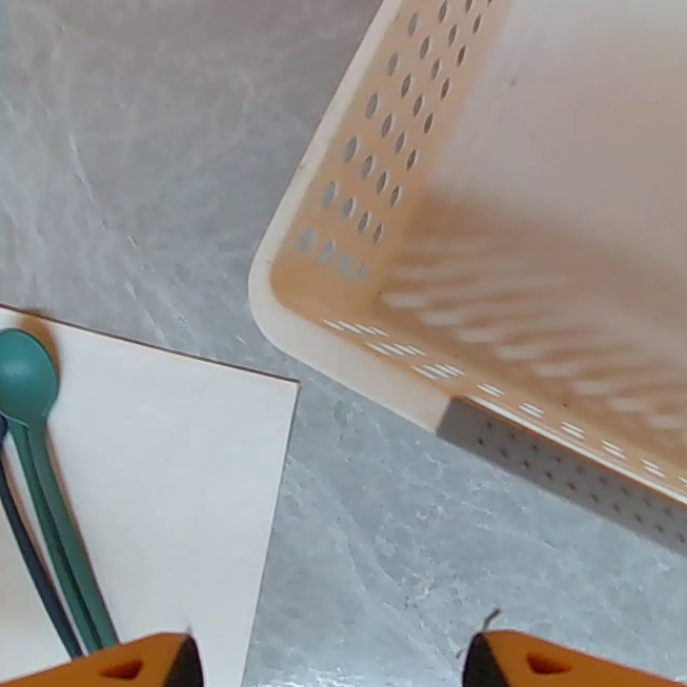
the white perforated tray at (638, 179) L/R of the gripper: right
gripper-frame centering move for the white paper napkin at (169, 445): 2.5 inches to the left, 4.1 inches down
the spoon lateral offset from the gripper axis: 5.4 inches to the left
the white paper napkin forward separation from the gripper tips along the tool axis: 6.6 inches
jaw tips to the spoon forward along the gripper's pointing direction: 7.5 inches
